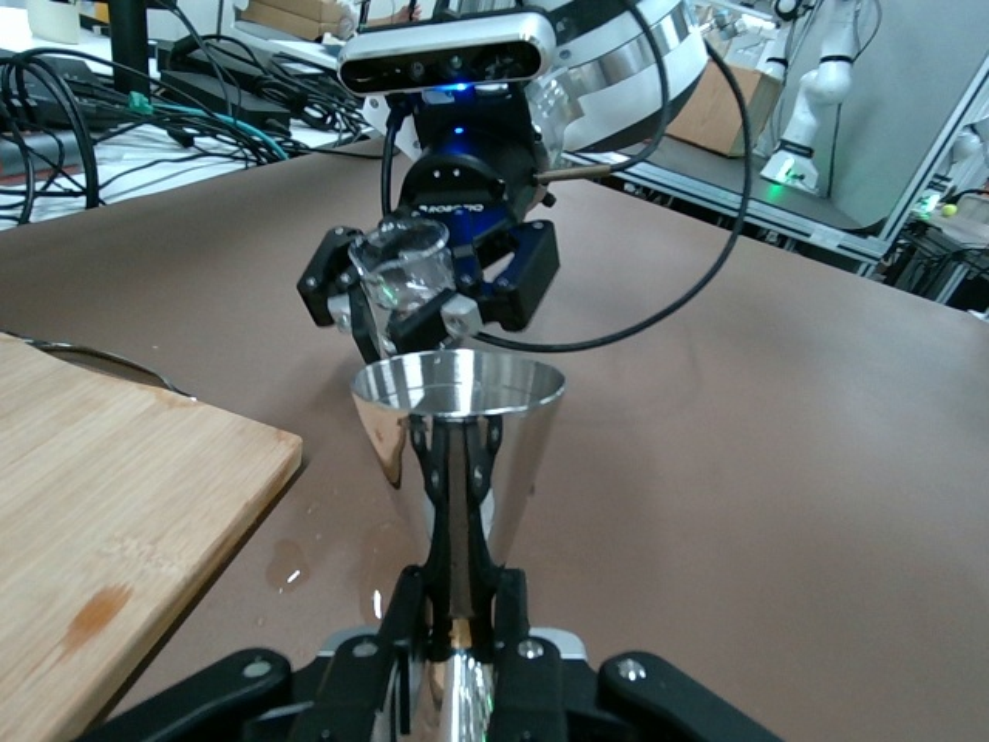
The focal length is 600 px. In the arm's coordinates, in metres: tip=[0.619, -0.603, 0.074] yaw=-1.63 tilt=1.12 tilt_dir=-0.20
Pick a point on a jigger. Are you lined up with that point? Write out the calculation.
Jigger: at (458, 421)
Going straight down, the gripper lands at: (462, 604)
Error right in the image ≈ -0.016 m
Error up in the image ≈ -0.010 m, ignoring height (the point only appears above the landing spot because of the viewpoint)
Image right, in the arm's axes = (cos(yaw), sin(yaw)) = (cos(-1.63), sin(-1.63)) = (-0.059, -0.998)
Image up, in the arm's axes = (-sin(yaw), cos(yaw)) = (0.998, -0.059)
Move = error right × image right + error up × image up = -0.016 × (-0.059, -0.998) + (-0.010) × (0.998, -0.059) = (-0.009, 0.017) m
New position = tip + move = (0.619, -0.603) + (-0.009, 0.017) = (0.610, -0.586) m
Length of the move = √((-0.009)² + 0.017²) = 0.019 m
Lined up (within 0.02 m)? 0.019 < 0.02, so yes
